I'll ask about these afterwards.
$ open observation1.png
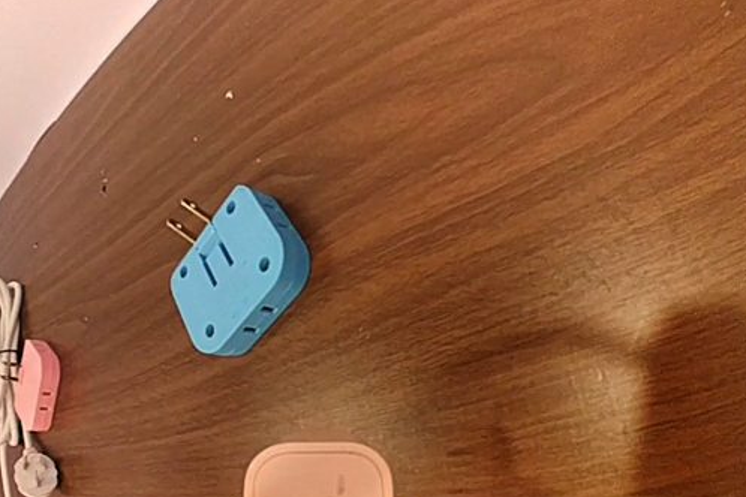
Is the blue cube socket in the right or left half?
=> left
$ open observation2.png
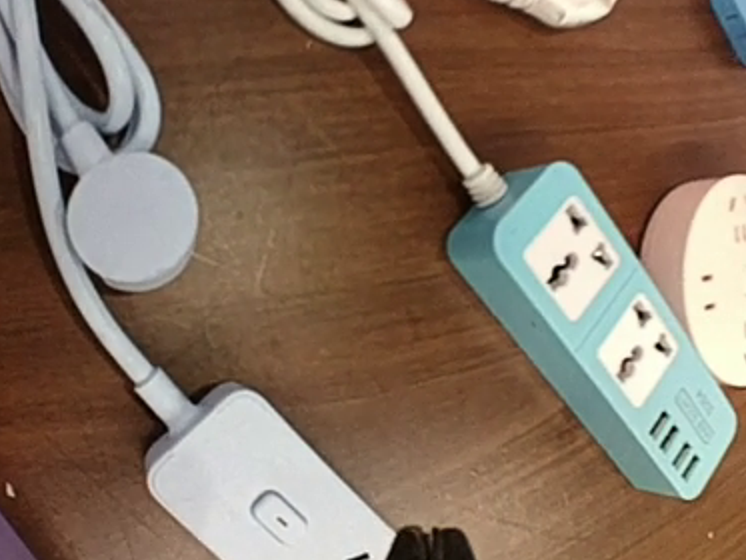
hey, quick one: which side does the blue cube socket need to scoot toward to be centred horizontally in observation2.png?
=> left
